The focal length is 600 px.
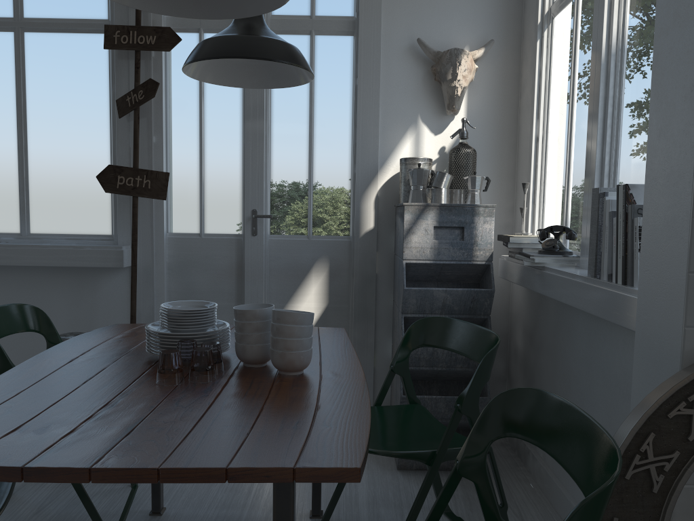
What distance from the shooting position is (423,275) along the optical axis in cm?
348

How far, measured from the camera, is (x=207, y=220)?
4.01m

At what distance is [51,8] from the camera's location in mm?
3887

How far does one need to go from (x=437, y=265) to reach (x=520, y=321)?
0.79 metres

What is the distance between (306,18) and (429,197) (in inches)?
55.4

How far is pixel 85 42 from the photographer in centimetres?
391

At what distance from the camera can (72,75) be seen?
3924 millimetres

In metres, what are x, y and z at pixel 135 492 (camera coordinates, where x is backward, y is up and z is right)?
(-3.10, -1.14, -1.09)

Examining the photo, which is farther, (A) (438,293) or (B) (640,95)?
(A) (438,293)

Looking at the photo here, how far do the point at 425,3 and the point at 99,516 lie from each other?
11.2 ft

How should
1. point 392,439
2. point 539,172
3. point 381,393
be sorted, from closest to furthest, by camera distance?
1. point 392,439
2. point 381,393
3. point 539,172

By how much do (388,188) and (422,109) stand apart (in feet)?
1.80

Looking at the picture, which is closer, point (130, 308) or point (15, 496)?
point (15, 496)

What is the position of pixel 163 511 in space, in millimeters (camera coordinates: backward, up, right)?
(-2903, -1157, -886)

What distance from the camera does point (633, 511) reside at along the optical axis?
156 cm

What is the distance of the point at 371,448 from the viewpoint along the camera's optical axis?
2220 mm

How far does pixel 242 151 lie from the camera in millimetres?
3947

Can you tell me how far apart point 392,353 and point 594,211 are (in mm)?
1867

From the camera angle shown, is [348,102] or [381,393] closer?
[381,393]

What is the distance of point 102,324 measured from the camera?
4014 mm

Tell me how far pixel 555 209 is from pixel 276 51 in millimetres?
1739

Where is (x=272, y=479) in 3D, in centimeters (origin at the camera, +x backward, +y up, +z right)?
(-123, -43, -15)

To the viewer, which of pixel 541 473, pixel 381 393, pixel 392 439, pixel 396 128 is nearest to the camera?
pixel 392 439
